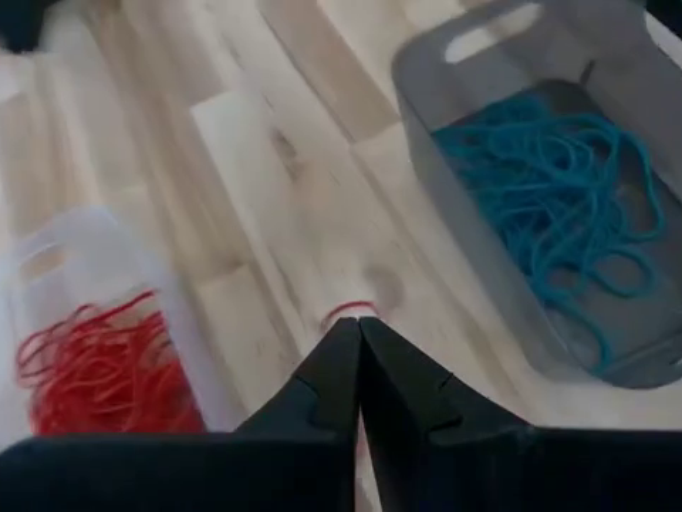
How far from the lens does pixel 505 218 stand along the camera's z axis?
0.263 m

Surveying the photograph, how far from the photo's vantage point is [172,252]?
31.2cm

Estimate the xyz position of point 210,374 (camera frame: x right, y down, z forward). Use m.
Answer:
(-0.080, 0.072, 0.277)

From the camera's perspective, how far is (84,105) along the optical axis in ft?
1.234

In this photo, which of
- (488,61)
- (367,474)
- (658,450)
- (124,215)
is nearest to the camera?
(658,450)

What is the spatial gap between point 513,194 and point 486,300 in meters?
0.062

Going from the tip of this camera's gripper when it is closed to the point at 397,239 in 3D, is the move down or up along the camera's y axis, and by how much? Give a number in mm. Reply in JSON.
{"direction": "up", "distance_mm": 30}

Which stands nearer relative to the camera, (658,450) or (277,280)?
(658,450)

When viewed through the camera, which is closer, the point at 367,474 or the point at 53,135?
the point at 367,474

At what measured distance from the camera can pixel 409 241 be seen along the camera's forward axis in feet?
0.941

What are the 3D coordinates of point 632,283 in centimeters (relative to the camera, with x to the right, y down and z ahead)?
(15.8, 1.5, 25.5)

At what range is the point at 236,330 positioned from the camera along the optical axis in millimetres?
284

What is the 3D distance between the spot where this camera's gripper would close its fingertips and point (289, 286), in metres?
0.183

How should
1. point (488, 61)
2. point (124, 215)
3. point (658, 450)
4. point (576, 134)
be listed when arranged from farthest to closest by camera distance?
point (124, 215)
point (488, 61)
point (576, 134)
point (658, 450)

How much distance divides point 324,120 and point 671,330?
0.798 feet

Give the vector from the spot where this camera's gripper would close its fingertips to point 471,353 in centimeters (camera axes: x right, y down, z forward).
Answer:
(6.7, 3.4, 14.8)

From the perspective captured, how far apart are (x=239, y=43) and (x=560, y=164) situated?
261 millimetres

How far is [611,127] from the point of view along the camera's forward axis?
281 millimetres

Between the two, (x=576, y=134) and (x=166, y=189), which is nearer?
(x=576, y=134)

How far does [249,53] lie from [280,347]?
0.777 ft

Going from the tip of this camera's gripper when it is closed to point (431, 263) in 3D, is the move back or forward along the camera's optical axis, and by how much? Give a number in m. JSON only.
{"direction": "forward", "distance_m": 0.170}

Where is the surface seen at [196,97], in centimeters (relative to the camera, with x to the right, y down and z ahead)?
(-11.4, -12.5, 35.8)

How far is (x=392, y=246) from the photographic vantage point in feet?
0.943

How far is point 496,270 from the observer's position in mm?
260

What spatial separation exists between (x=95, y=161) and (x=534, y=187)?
12.46 inches

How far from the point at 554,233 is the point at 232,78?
0.260m

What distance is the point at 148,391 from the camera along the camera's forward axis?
24.9 centimetres
